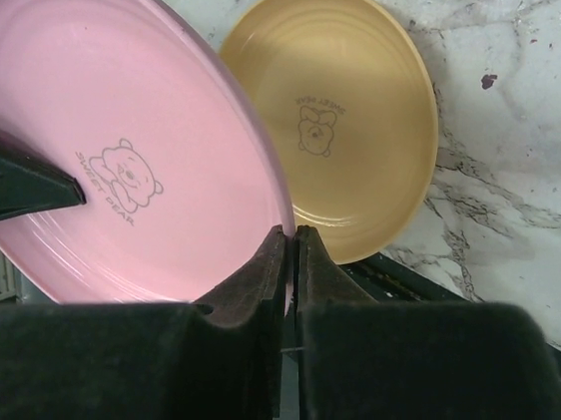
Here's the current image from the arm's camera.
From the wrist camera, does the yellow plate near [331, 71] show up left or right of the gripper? right
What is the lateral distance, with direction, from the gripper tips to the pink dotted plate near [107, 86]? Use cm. left: 8.4 centimeters
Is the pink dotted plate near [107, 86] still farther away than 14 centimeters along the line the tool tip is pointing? no
